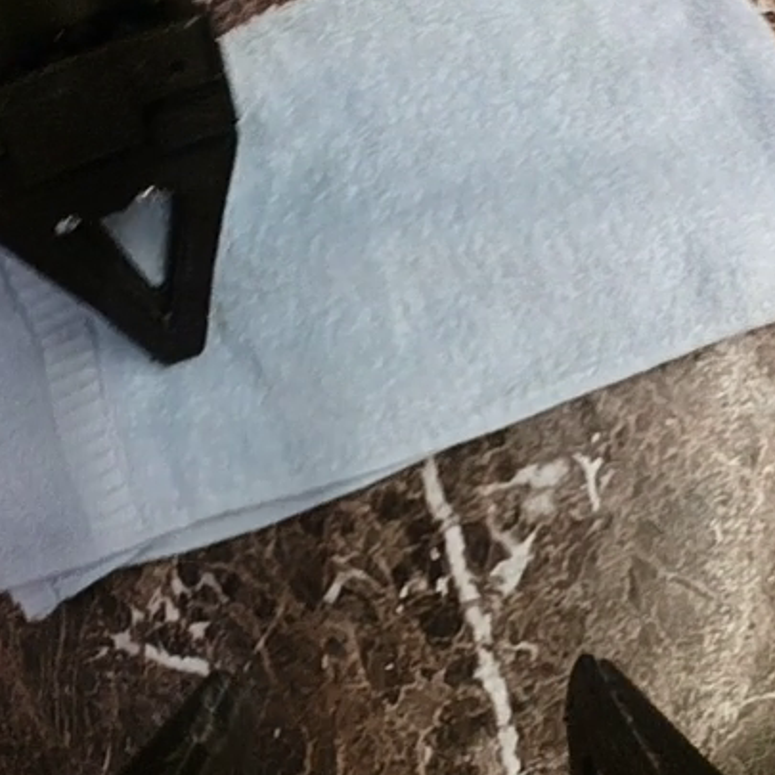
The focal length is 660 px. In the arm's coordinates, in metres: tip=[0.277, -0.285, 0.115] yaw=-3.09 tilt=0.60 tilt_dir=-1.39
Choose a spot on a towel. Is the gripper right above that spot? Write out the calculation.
Towel: pixel (538, 167)
Going straight down, the gripper lands at: (440, 586)
Gap right in the image ≈ 0.034 m
Gap up in the image ≈ 0.125 m
Image right, in the arm's axes = (cos(yaw), sin(yaw)) = (cos(-3.09), sin(-3.09)) = (-0.999, -0.052)
Image up, in the arm's axes = (-sin(yaw), cos(yaw)) = (0.052, -0.999)
Move = gap right × image right + gap up × image up = 0.034 × (-0.999, -0.052) + 0.125 × (0.052, -0.999) = (-0.027, -0.127) m
Target = tip + move = (0.277, -0.285) + (-0.027, -0.127) = (0.250, -0.412) m
Distance to move = √((-0.027)² + (-0.127)²) = 0.130 m
Lined up (within 0.02 m)? 0.130 ≥ 0.02, so no
